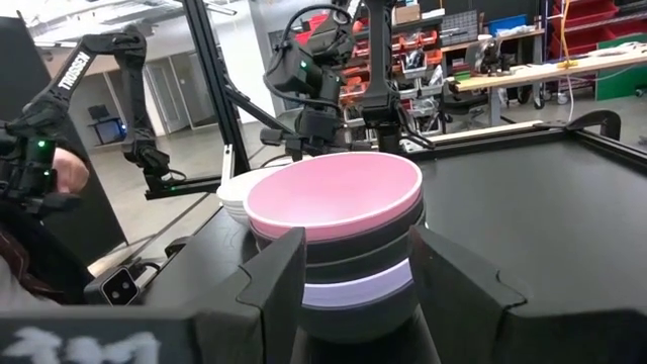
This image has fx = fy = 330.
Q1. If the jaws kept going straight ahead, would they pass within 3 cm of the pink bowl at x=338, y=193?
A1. No.

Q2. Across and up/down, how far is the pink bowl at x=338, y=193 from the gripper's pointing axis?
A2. 0.3 cm to the right, 7.5 cm down.

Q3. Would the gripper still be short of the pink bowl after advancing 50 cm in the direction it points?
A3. No.

